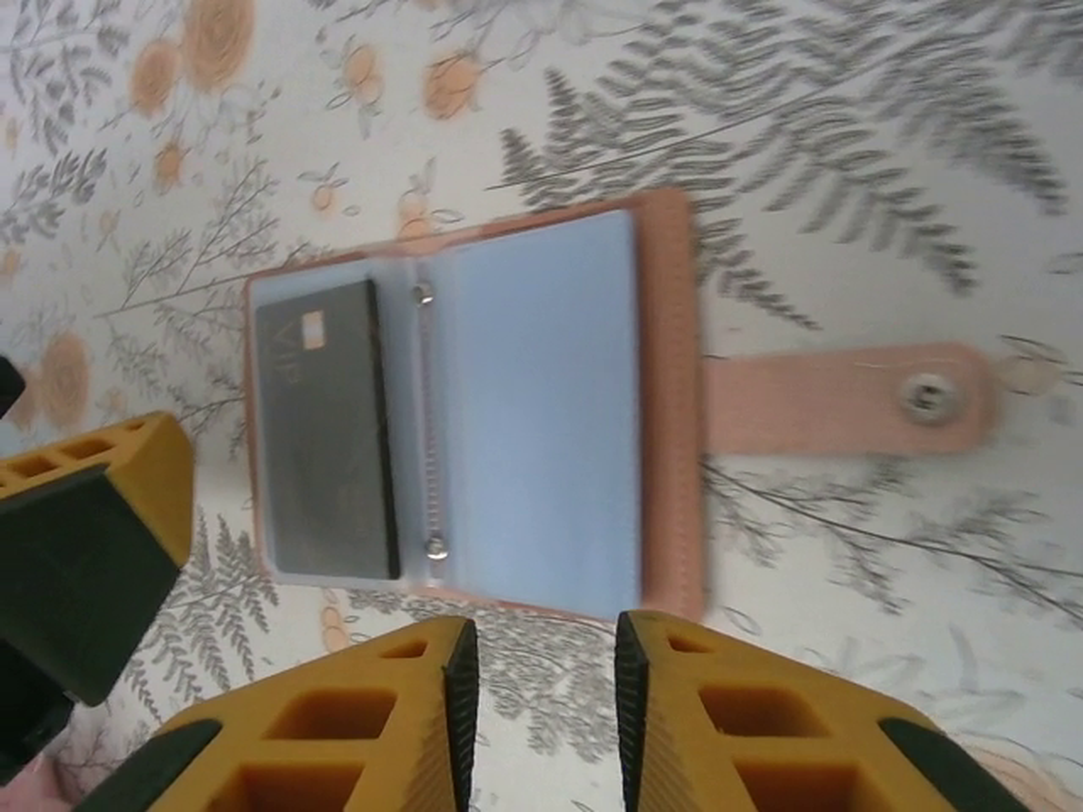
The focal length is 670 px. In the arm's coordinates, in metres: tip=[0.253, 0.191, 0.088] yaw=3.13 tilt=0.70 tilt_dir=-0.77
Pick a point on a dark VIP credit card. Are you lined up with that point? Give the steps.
Dark VIP credit card: at (325, 455)
Going straight down, the gripper lands at: (711, 548)
Offset right in the image ≈ -0.113 m
Offset up in the image ≈ 0.020 m
Image right, in the arm's axes = (cos(yaw), sin(yaw)) = (cos(3.13), sin(3.13)) = (-1.000, 0.012)
Image up, in the arm's axes = (-sin(yaw), cos(yaw)) = (-0.012, -1.000)
Move = offset right · image right + offset up · image up = -0.113 · (-1.000, 0.012) + 0.020 · (-0.012, -1.000) = (0.113, -0.021) m
Goal = tip + move = (0.253, 0.191) + (0.113, -0.021) = (0.366, 0.170) m
Distance to move = √(0.113² + (-0.021)²) = 0.115 m
Lined up (within 0.02 m)? 0.115 ≥ 0.02, so no
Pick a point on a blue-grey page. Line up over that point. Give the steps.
Blue-grey page: at (535, 356)
Going straight down, the gripper lands at: (711, 548)
Offset right in the image ≈ -0.047 m
Offset up in the image ≈ 0.047 m
Image right, in the arm's axes = (cos(yaw), sin(yaw)) = (cos(3.13), sin(3.13)) = (-1.000, 0.012)
Image up, in the arm's axes = (-sin(yaw), cos(yaw)) = (-0.012, -1.000)
Move = offset right · image right + offset up · image up = -0.047 · (-1.000, 0.012) + 0.047 · (-0.012, -1.000) = (0.046, -0.048) m
Goal = tip + move = (0.253, 0.191) + (0.046, -0.048) = (0.299, 0.143) m
Distance to move = √(0.046² + (-0.048)²) = 0.066 m
Already lined up (within 0.02 m)? 0.066 ≥ 0.02, so no
